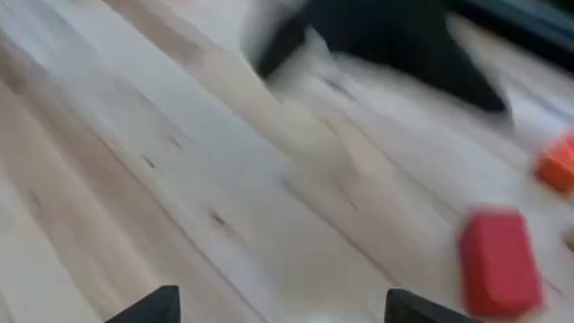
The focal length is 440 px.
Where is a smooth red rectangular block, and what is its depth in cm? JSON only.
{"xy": [502, 287], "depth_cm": 23.7}
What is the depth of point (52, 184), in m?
0.339
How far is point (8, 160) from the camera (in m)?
0.356
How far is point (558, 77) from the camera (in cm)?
35.5
